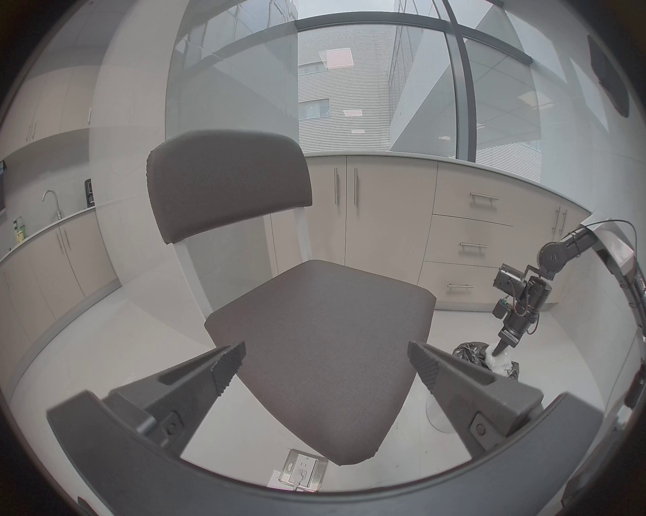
Input: Depth check: is point [416, 179] in front of point [352, 295] from the camera's point of view? (Y/N)
Output: N
Input: What's the depth to point [214, 124]? No need to be exact. Answer in a sentence.
Output: The depth of point [214, 124] is 47 centimetres.
Input: Does point [444, 197] sit beyond the 50 centimetres mark from the camera? (Y/N)
Output: Y
Input: which one closer to camera, point [246, 409] or point [246, 309]? Answer in a sentence.
Output: Of point [246, 409] and point [246, 309], the one in front from the camera's view is point [246, 309].
Input: Give me the depth of point [353, 117]. No need to be exact. Answer in a sentence.
Output: The camera depth at point [353, 117] is 111 centimetres.
